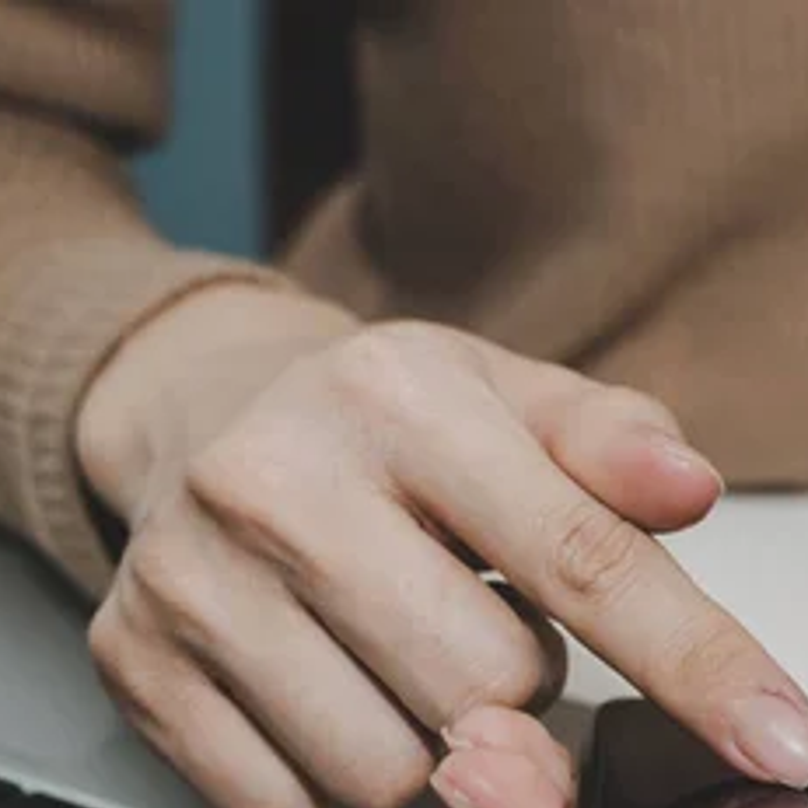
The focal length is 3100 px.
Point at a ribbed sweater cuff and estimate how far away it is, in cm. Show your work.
Pixel: (71, 369)
Edges: (29, 533), (124, 239)
Apparent size = √((124 − 29)² + (533 − 239)²) = 309 px
Real size ≈ 5.7 cm
Distance from the camera = focal length × real size / apparent size = 3100 × 5.7 / 309 = 57.2 cm
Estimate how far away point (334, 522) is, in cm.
47.8
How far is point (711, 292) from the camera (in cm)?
66.8
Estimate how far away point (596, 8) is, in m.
0.63
